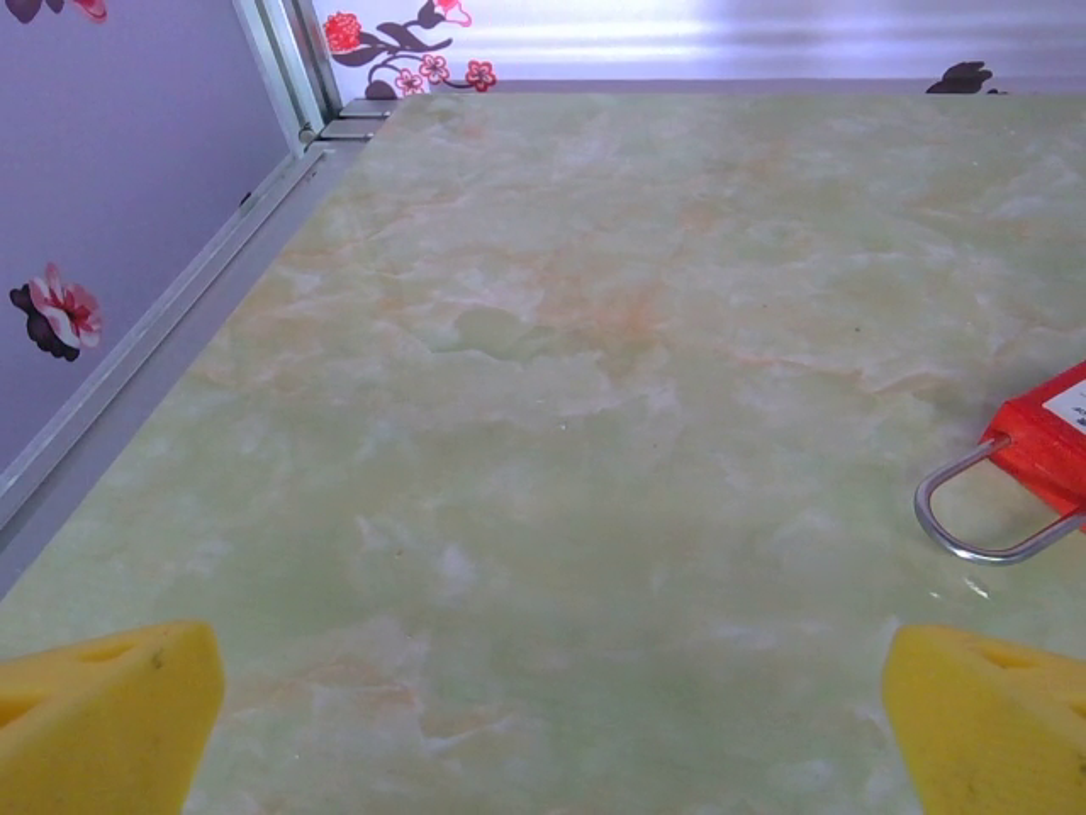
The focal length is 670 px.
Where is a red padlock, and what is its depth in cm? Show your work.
Position in the image: (1035, 440)
Edge pixels: (991, 422), (1057, 539)
Span in the image = √((1057 − 991)² + (539 − 422)²) = 134 px
Physical span ≈ 3.5 cm
Depth = focal length × physical span ÷ span in the image = 670 × 3.5 ÷ 134 = 17.5 cm
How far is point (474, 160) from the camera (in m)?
0.350
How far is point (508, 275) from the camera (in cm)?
27.8
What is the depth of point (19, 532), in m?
0.228
